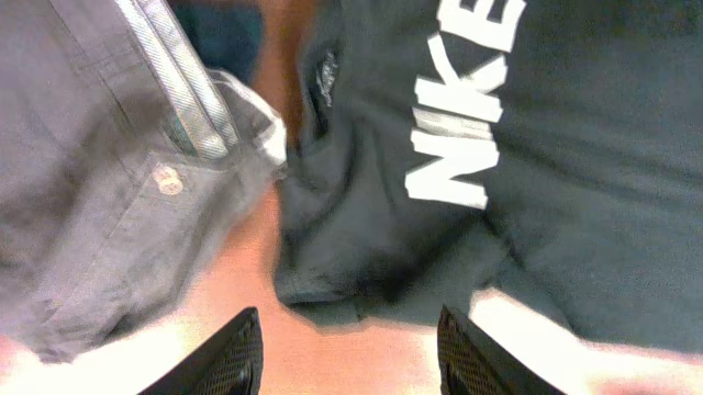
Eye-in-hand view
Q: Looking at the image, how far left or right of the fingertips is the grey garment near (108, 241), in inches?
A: Close to 6.5 in left.
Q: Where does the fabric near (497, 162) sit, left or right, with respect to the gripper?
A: Easy: right.
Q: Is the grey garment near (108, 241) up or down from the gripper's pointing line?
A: Move down.
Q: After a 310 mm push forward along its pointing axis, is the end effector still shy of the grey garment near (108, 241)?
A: no
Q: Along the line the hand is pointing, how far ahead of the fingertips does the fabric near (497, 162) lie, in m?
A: Approximately 0.280 m.
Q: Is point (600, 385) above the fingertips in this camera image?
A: No.
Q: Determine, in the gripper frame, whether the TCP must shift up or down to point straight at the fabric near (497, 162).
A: Go down.
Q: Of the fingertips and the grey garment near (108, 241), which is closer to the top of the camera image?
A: The grey garment near (108, 241) is nearer the top of the camera image than the fingertips.
